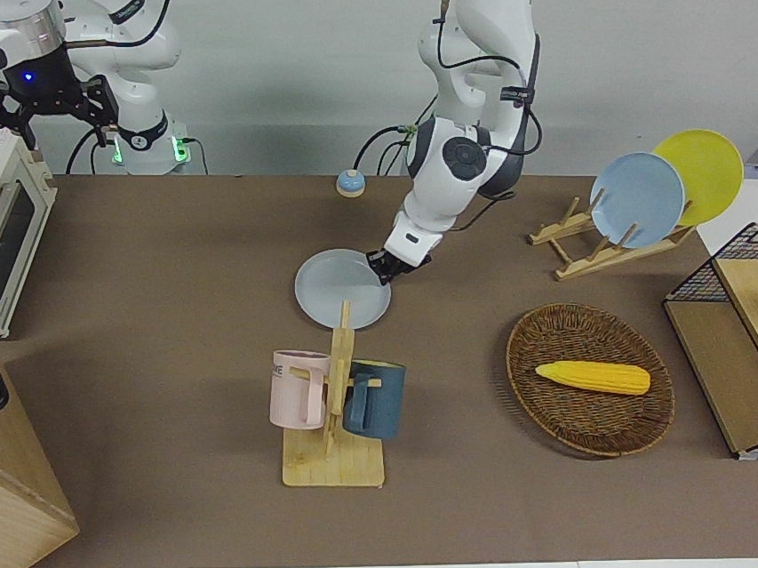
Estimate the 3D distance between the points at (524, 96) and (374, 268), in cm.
37.3
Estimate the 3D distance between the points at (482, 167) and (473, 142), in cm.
4.1
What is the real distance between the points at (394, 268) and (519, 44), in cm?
41.6
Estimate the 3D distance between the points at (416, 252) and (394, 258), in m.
0.12
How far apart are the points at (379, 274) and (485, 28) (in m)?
0.44
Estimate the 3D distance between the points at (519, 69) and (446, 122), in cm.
13.1
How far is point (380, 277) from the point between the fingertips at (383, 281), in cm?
2.8
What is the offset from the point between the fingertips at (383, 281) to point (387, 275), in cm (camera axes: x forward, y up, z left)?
-4.7, 1.2, -0.2
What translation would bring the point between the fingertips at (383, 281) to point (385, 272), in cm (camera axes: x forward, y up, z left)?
-4.7, 1.7, 0.3
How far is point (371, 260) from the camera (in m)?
0.98
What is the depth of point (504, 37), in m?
0.81
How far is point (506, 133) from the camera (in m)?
0.86
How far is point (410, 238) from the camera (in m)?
0.87
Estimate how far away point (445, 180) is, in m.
0.79
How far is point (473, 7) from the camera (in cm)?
80.8
